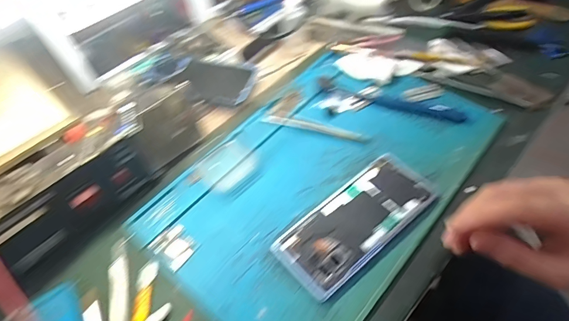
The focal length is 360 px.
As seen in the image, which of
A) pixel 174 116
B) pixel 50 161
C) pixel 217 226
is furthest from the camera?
pixel 174 116

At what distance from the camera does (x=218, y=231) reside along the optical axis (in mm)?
374

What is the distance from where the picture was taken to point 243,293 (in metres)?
0.333

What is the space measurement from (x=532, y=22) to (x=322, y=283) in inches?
17.80

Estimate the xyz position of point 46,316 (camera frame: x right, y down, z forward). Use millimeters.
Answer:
(-217, 142, 335)

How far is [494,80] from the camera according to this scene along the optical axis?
1.487 feet

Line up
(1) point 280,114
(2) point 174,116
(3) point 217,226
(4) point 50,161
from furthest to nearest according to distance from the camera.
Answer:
1. (1) point 280,114
2. (2) point 174,116
3. (3) point 217,226
4. (4) point 50,161

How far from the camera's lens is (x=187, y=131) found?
429mm

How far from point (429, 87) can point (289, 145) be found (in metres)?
0.193

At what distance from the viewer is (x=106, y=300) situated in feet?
1.123

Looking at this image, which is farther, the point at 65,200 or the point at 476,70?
the point at 476,70

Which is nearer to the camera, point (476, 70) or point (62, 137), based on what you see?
point (62, 137)

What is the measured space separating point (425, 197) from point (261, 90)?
244 millimetres

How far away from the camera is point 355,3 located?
1.701 ft

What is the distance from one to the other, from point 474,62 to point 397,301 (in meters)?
0.325

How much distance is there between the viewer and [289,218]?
379mm

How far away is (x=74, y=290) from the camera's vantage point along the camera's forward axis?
349 millimetres

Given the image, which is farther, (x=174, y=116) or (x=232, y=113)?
(x=232, y=113)

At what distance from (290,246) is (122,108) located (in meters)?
0.215

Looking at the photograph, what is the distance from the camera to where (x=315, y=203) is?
383 mm

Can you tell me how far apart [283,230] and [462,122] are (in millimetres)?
243

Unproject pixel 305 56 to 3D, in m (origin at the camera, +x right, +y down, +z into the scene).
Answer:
(0.030, -0.152, 0.535)

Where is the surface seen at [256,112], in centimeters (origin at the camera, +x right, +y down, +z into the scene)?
(-3.5, -6.0, 46.6)
